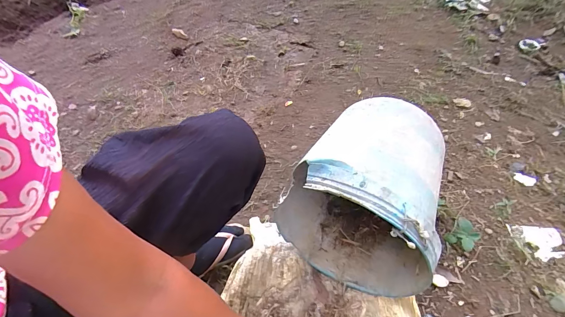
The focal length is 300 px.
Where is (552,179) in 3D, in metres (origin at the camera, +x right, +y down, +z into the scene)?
(0.724, 0.057, 0.798)

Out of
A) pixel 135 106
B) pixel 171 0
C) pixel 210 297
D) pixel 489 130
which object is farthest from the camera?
pixel 171 0

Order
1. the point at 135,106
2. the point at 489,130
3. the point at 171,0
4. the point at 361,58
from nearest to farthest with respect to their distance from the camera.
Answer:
the point at 489,130 < the point at 135,106 < the point at 361,58 < the point at 171,0

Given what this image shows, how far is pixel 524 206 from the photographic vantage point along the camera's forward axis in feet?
2.498

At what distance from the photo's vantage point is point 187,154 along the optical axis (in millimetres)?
331

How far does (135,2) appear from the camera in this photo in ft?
5.049

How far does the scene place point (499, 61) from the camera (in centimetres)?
112.9

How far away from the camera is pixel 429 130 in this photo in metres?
0.602

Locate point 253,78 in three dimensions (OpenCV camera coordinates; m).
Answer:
(-0.107, -0.299, 1.107)

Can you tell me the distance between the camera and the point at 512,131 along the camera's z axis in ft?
2.992

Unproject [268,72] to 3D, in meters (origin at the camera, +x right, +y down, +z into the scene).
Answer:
(-0.053, -0.326, 1.128)

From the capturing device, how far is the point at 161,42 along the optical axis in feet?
4.224

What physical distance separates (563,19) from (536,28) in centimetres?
13.8

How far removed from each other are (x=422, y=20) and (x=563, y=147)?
744mm

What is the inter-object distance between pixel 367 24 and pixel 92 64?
1154mm

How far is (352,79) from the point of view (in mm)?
1075

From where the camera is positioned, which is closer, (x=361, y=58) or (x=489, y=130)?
(x=489, y=130)

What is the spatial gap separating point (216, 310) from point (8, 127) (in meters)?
0.273

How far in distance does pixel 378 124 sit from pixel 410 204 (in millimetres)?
184

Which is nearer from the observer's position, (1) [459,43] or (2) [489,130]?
(2) [489,130]

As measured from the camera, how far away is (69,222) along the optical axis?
0.189 metres

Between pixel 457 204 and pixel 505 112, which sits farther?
pixel 505 112

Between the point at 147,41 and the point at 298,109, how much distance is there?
0.786 meters
